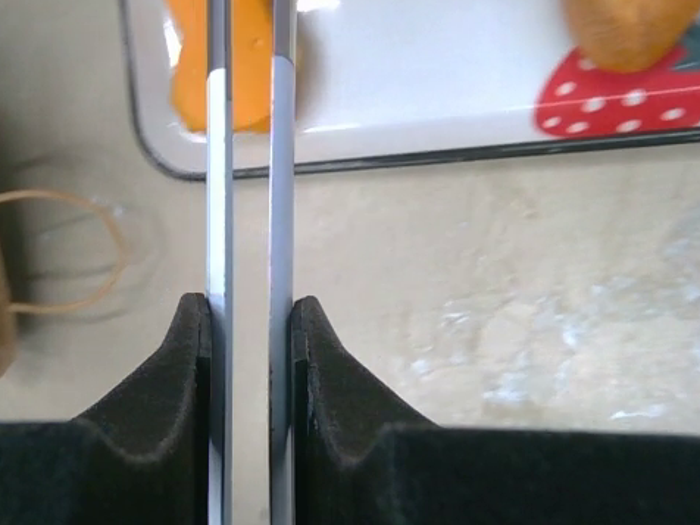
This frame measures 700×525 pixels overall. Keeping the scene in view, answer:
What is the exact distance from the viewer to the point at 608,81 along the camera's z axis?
301 mm

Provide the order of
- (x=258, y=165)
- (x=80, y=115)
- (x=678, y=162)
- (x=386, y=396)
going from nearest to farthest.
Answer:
(x=386, y=396) → (x=678, y=162) → (x=258, y=165) → (x=80, y=115)

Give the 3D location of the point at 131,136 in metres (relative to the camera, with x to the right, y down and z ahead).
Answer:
(-0.141, -0.081, 0.393)

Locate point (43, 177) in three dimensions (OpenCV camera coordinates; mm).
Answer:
(-216, -60, 422)

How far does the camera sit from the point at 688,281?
0.310 m

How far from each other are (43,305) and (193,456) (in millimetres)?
436

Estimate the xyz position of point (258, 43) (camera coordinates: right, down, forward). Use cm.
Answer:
(-4.8, -11.4, 32.4)

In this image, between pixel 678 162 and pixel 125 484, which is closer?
pixel 125 484

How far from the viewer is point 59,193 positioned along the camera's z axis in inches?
16.51

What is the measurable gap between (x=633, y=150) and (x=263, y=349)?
0.735 feet

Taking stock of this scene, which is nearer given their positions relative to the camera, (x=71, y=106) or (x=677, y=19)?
(x=677, y=19)

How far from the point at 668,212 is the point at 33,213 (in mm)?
392

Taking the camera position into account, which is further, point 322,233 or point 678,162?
point 322,233

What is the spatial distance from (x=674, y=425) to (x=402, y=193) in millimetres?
170

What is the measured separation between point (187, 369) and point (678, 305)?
27.9 centimetres

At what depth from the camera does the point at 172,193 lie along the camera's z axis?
39.0 centimetres

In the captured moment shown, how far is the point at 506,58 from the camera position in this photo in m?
0.312

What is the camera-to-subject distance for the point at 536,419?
34.4 centimetres

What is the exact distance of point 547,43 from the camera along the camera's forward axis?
30.6cm

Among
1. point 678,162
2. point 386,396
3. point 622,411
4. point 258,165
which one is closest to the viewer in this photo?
point 386,396

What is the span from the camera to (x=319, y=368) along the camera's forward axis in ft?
0.326

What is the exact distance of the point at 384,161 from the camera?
0.336m

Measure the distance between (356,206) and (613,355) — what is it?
0.147 m
